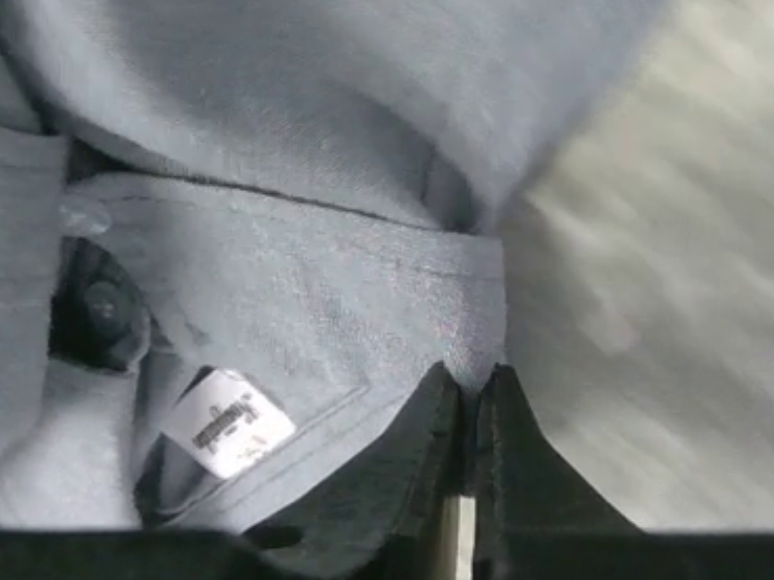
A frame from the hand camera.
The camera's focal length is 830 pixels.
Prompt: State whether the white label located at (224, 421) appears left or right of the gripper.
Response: Left.

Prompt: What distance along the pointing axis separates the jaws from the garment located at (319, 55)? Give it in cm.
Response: ~3 cm.

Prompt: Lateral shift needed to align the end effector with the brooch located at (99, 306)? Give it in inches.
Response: 3 in to the left.

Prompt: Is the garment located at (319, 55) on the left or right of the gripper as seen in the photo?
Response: Left.

